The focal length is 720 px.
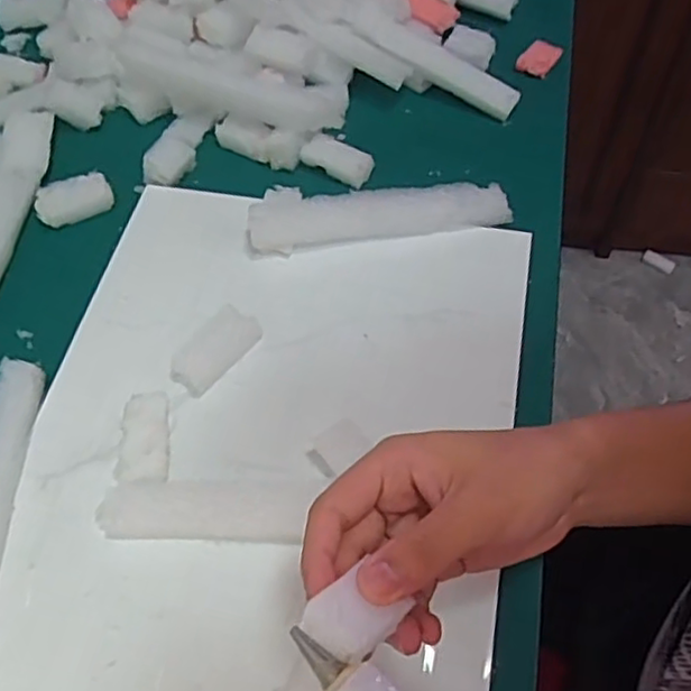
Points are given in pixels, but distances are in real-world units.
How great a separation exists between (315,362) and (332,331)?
0.089ft

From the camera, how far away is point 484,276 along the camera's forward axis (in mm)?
508

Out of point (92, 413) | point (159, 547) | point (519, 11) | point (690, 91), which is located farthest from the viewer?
point (690, 91)

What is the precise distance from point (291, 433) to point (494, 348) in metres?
0.147

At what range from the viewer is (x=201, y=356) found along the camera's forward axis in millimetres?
468

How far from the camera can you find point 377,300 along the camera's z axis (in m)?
0.496

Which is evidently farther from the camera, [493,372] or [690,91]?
[690,91]

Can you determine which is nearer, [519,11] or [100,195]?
[100,195]

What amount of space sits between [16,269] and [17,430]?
137 millimetres

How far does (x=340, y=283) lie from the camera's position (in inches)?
19.69

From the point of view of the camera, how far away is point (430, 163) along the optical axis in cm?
57.0

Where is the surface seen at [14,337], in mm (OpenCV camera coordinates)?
(-228, -6, 506)

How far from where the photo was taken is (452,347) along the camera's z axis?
480mm

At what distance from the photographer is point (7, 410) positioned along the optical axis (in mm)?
456

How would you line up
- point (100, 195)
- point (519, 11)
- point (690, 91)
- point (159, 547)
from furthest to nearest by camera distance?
point (690, 91) → point (519, 11) → point (100, 195) → point (159, 547)

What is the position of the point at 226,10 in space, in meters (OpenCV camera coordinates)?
(-0.099, -0.280, 0.595)

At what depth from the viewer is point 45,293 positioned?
52.9cm

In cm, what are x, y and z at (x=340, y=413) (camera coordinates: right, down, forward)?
(-0.3, 4.2, 44.9)

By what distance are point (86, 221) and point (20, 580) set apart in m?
0.269

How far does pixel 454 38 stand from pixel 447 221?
0.194 meters

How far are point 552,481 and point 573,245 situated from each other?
1115mm

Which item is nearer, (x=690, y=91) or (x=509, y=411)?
(x=509, y=411)

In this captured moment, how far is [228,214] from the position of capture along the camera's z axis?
0.539m
